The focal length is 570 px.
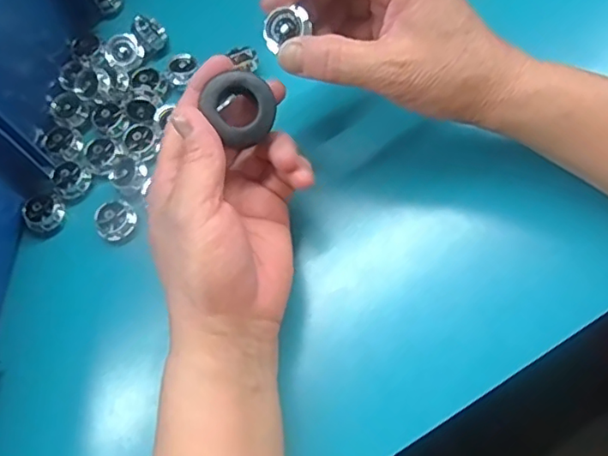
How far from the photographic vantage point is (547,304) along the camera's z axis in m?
0.318

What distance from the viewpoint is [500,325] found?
0.316 metres

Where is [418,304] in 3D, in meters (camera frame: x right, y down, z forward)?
(0.065, 0.043, 0.324)

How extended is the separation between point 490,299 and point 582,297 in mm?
50

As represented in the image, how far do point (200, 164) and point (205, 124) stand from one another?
0.068 feet

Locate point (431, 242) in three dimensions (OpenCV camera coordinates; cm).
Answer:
(7.4, 0.8, 33.2)

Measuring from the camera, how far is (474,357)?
0.314 m

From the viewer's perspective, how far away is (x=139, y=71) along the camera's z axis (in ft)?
1.252

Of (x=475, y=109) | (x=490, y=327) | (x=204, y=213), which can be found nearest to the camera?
(x=204, y=213)

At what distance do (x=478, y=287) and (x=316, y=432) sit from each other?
0.120m

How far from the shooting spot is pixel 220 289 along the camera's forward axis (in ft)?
0.837

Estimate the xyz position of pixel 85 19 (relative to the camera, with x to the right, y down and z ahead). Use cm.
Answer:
(-15.5, -14.8, 40.5)

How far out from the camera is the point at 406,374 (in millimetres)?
315

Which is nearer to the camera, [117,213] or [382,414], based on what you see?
[382,414]

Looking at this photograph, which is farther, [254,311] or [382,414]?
[382,414]

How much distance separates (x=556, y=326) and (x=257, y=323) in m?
0.165

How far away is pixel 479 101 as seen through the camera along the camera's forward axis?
0.927 feet

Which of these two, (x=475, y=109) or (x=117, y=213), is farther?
(x=117, y=213)

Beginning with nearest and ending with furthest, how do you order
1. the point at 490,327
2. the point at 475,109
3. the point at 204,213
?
the point at 204,213 < the point at 475,109 < the point at 490,327

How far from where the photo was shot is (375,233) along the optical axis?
0.338m

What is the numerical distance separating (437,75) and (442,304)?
126 mm

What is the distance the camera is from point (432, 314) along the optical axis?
322mm

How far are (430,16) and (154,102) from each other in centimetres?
18.5
